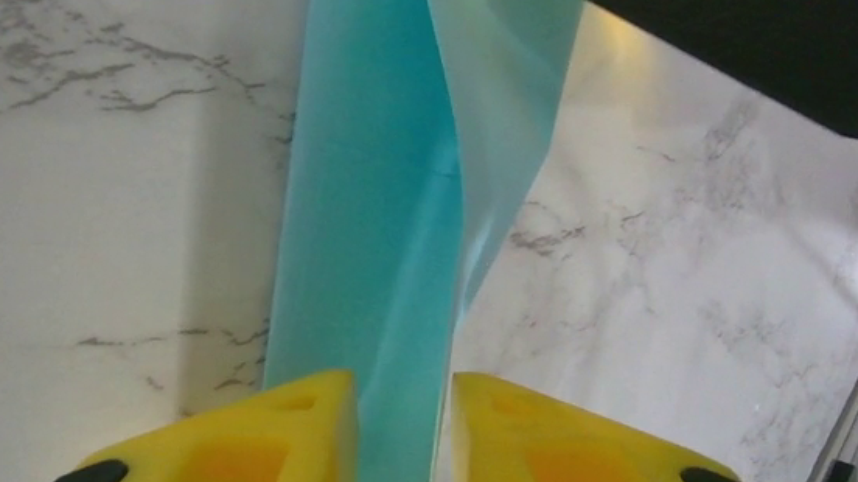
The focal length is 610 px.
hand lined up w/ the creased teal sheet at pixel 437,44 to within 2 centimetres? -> no
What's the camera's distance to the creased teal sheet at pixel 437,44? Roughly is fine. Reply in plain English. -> In camera coordinates, the creased teal sheet at pixel 437,44 has a depth of 10 centimetres.
